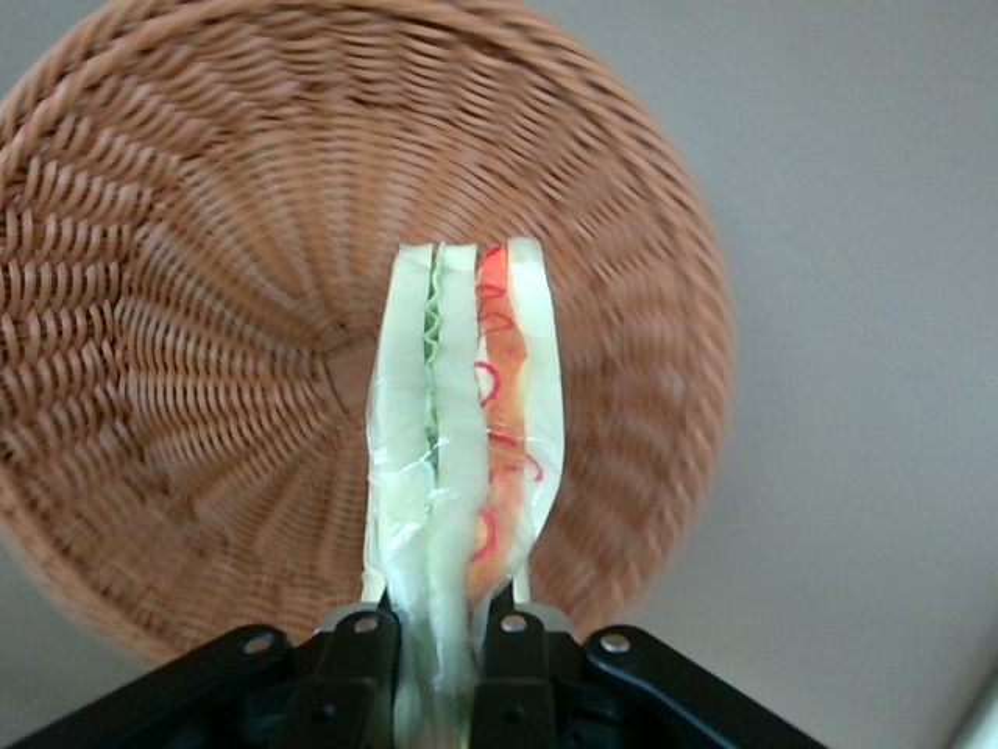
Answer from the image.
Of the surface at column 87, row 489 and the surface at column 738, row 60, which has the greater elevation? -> It's the surface at column 87, row 489.
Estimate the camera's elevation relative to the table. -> The camera is at 27.8 centimeters.
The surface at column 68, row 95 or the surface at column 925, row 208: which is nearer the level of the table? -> The surface at column 925, row 208 is lower.
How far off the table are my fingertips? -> The tips are 13.0 centimeters up.
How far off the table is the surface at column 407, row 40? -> Its height is 4.0 centimeters.
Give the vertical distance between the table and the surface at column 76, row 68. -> Its height is 5.3 centimeters.
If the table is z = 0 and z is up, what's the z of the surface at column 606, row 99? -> It's 5.3 centimeters up.
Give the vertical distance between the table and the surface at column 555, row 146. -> It's 3.0 centimeters up.
